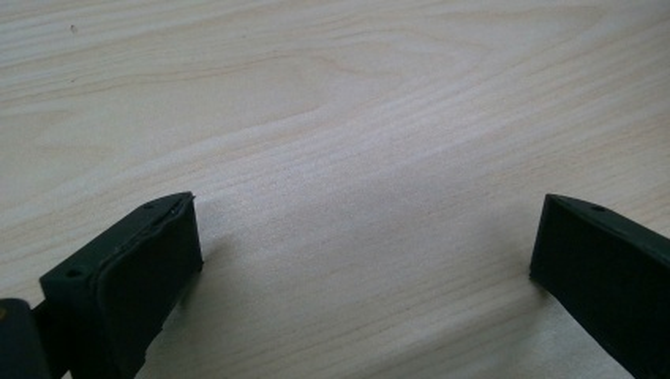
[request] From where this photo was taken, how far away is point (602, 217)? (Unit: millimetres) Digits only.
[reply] 69
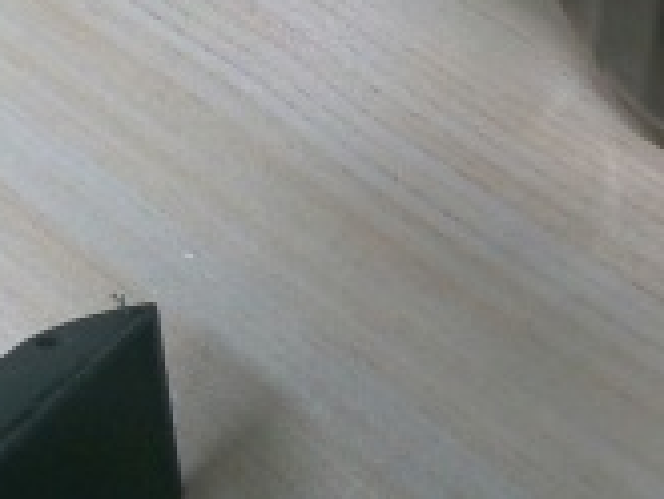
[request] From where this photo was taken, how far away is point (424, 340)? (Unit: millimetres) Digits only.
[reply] 106
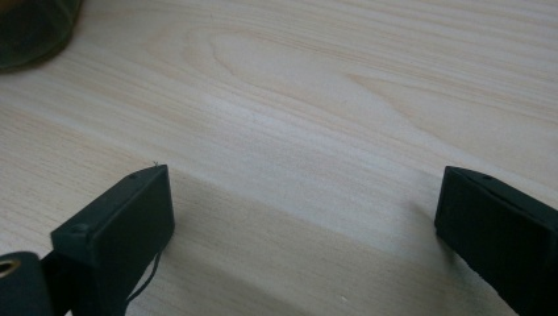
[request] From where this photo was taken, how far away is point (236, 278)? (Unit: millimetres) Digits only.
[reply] 92
